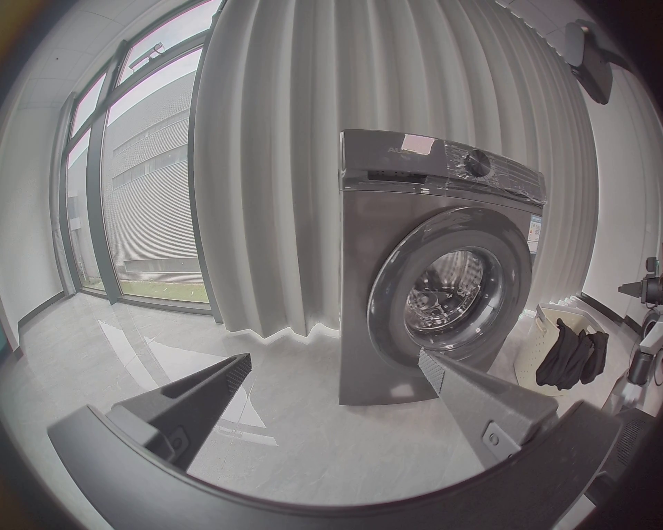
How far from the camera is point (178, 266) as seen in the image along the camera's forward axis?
1.126 metres

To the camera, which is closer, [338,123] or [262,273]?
[338,123]

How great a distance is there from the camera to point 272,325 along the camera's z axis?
91.7 centimetres

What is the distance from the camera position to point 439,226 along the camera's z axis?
0.312 meters

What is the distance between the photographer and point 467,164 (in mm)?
290

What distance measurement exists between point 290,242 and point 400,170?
0.561 metres

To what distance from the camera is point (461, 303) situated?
49.1 centimetres

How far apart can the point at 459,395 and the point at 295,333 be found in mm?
997

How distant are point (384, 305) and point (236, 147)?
81.6 centimetres

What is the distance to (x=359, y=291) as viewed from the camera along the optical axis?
401 millimetres

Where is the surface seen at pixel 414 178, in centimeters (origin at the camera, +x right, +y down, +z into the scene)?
(16.4, -17.0, 31.1)

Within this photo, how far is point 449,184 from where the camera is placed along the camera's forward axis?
1.008 ft

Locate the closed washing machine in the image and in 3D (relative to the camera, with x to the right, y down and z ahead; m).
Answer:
(387, 227), at (0.115, -0.077, 0.350)

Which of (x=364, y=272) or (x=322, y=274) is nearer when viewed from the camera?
(x=364, y=272)

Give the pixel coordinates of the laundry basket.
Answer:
(529, 345)

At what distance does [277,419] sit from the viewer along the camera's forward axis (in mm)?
506

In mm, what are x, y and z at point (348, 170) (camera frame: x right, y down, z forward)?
(33, -178, 312)

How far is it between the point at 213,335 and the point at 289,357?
0.520 metres

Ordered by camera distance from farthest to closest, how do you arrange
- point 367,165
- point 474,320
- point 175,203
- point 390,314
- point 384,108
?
1. point 175,203
2. point 384,108
3. point 474,320
4. point 390,314
5. point 367,165
